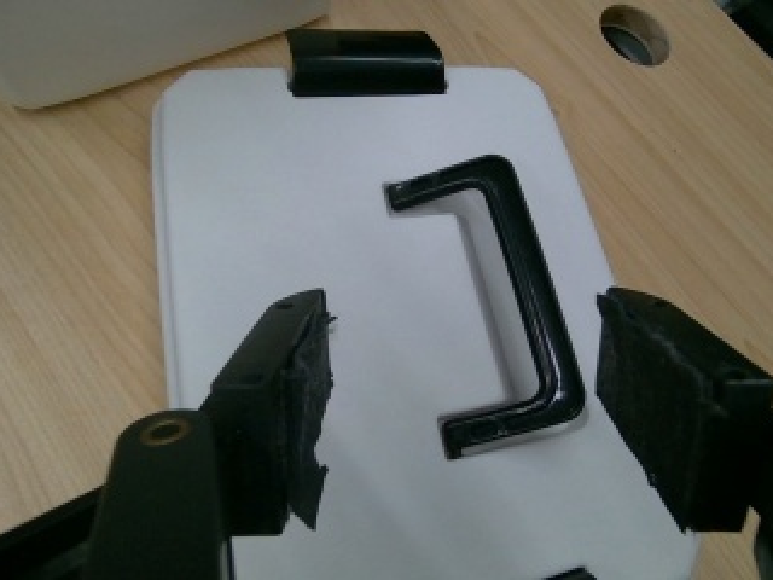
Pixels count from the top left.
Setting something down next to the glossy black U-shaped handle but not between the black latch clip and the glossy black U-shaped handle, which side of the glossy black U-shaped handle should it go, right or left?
right
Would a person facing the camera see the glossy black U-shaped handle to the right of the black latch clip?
no
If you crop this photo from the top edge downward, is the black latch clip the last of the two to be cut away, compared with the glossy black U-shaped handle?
no
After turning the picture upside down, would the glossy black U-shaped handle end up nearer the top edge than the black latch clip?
yes
